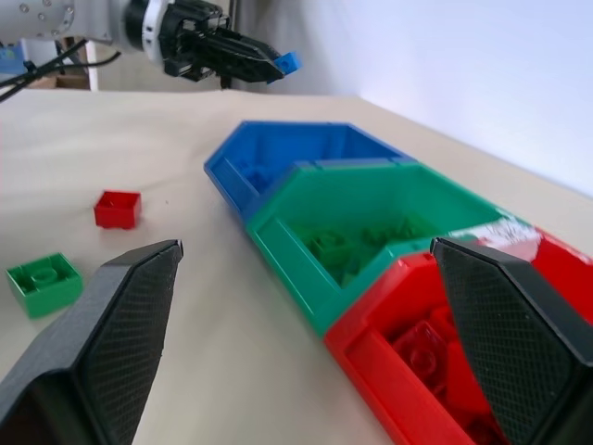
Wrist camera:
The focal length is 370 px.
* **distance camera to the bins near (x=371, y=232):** 34.4 centimeters
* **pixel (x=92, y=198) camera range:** 34.4 centimeters
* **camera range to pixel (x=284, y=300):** 26.7 centimeters
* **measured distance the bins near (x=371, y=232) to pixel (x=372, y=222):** 1.0 centimeters
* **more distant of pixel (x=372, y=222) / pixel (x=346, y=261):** pixel (x=372, y=222)
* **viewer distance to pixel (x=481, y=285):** 7.9 centimeters
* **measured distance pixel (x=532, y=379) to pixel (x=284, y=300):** 21.1 centimeters
